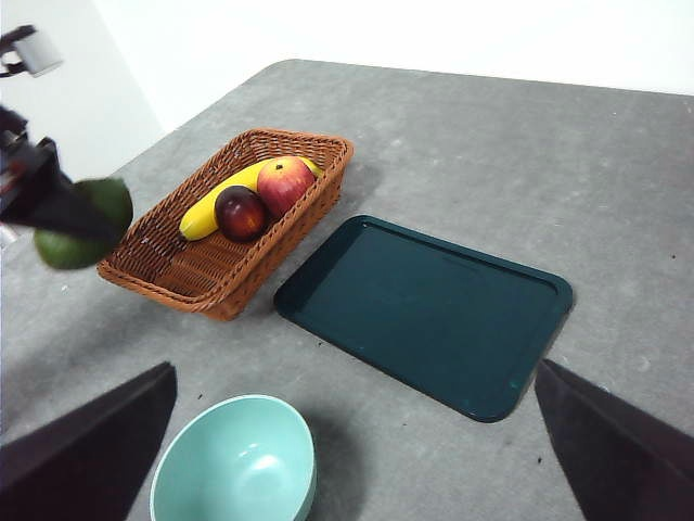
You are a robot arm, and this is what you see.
Question: Compared with the spot now at the image centre, does the avocado slip out of the picture earlier or later when the camera turns right?
Answer: Earlier.

Question: If the gripper swept sideways toward the avocado, which of its sides, left or right, would the gripper reach first, as seen from the camera?
Answer: Right.

